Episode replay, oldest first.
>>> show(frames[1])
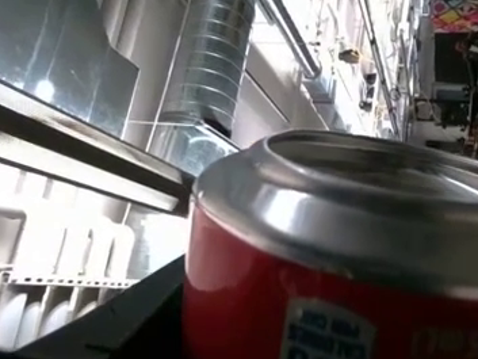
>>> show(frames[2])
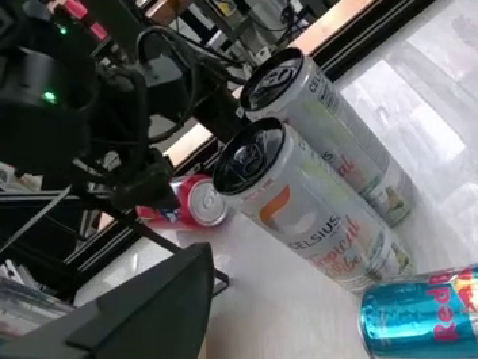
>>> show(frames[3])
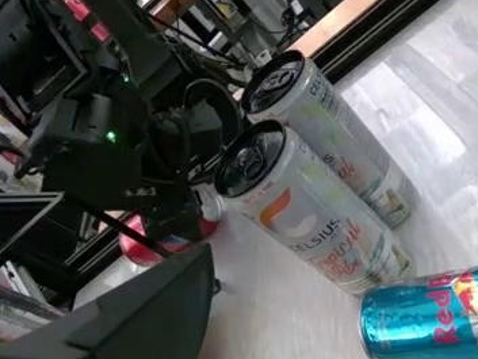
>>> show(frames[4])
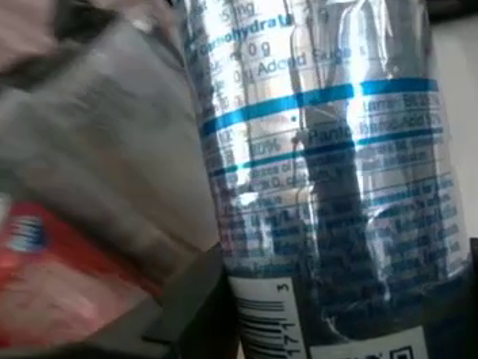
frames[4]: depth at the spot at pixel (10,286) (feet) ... 0.6
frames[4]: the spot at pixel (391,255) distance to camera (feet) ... 0.2
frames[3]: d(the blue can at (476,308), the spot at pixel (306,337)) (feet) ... 0.6
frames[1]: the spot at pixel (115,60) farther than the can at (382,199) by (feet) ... 5.9
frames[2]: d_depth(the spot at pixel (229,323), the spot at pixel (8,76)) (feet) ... 0.5
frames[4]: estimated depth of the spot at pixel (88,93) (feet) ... 0.6
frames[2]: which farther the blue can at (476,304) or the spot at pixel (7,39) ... spot at pixel (7,39)
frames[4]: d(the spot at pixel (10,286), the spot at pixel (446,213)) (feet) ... 0.6
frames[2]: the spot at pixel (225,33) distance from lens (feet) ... 10.7
